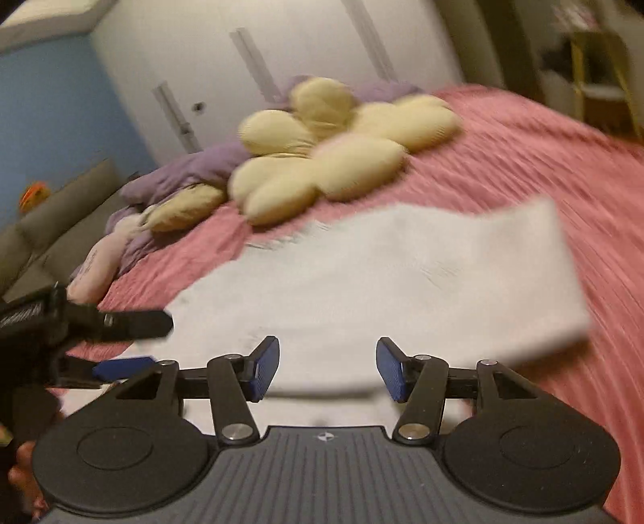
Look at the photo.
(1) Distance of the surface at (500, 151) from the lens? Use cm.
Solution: around 34.6 cm
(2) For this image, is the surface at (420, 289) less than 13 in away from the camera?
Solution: yes
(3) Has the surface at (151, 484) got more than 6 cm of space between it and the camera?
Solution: no
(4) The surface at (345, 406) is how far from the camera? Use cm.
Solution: around 18.3 cm
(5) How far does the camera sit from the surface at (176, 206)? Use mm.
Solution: around 777 mm
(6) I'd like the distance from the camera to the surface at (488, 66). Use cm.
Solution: around 251.0 cm
